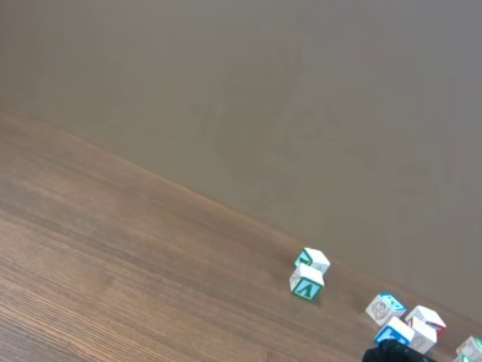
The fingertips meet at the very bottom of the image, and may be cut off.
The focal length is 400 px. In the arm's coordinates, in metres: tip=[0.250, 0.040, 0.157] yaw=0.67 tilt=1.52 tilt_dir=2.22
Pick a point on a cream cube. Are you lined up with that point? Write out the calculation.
Cream cube: at (308, 276)
Going straight down, the gripper lands: below the image
Offset right in the image ≈ 0.228 m
Offset up in the image ≈ 0.323 m
Image right, in the arm's axes = (cos(yaw), sin(yaw)) = (cos(0.67), sin(0.67)) = (0.784, 0.621)
Image up, in the arm's axes = (-sin(yaw), cos(yaw)) = (-0.621, 0.784)
Move = offset right * image right + offset up * image up = 0.228 * (0.784, 0.621) + 0.323 * (-0.621, 0.784) = (-0.022, 0.395) m
New position = tip + move = (0.250, 0.040) + (-0.022, 0.395) = (0.228, 0.435) m
Distance to move = sqrt((-0.022)^2 + 0.395^2) = 0.396 m
Lined up (within 0.02 m)? 0.396 >= 0.02, so no
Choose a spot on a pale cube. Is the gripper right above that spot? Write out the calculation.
Pale cube: at (395, 330)
Going straight down, the gripper lands: below the image
Offset right in the image ≈ 0.328 m
Offset up in the image ≈ 0.271 m
Image right, in the arm's axes = (cos(yaw), sin(yaw)) = (cos(0.67), sin(0.67)) = (0.784, 0.621)
Image up, in the arm's axes = (-sin(yaw), cos(yaw)) = (-0.621, 0.784)
Move = offset right * image right + offset up * image up = 0.328 * (0.784, 0.621) + 0.271 * (-0.621, 0.784) = (0.089, 0.416) m
New position = tip + move = (0.250, 0.040) + (0.089, 0.416) = (0.339, 0.456) m
Distance to move = sqrt(0.089^2 + 0.416^2) = 0.425 m
Lined up (within 0.02 m)? 0.425 >= 0.02, so no
